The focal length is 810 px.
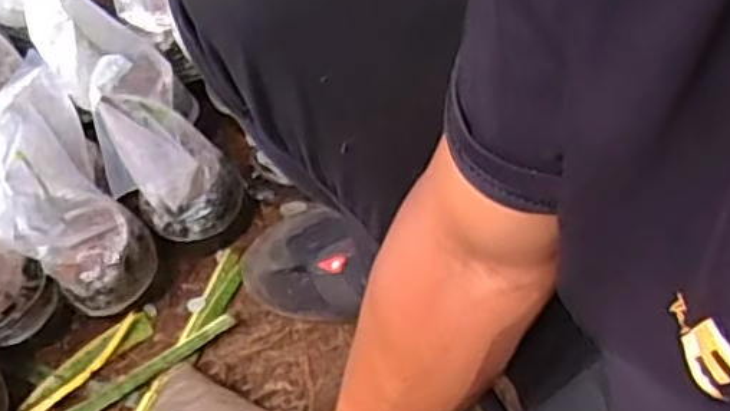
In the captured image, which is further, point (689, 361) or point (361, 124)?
point (361, 124)

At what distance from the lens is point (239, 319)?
750 millimetres

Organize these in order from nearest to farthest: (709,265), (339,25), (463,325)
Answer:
(709,265), (339,25), (463,325)

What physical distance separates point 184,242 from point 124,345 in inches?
4.32

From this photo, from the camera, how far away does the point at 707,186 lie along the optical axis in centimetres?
25.9

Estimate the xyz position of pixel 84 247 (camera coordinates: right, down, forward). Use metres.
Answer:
(-0.233, 0.035, 0.661)

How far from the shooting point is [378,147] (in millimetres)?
389

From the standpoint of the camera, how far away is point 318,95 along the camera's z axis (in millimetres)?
365

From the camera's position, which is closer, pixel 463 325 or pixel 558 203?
pixel 558 203

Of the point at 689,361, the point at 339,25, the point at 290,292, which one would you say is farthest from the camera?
the point at 290,292

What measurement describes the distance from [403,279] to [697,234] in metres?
0.163

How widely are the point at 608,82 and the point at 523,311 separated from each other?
156 millimetres

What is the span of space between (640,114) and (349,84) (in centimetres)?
14.2

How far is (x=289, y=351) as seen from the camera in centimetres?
73.2

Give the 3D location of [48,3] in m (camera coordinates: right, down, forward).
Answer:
(-0.244, -0.155, 0.609)

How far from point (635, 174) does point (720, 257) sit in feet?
0.124

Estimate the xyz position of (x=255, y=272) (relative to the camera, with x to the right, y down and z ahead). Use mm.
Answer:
(-102, 62, 748)

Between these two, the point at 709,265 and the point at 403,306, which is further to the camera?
the point at 403,306

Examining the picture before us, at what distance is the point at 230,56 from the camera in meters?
0.347

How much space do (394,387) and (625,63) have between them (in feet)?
0.769

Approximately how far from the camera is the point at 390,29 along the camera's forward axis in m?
0.367

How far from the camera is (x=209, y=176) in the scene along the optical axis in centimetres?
70.1

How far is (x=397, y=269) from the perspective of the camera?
1.331 feet
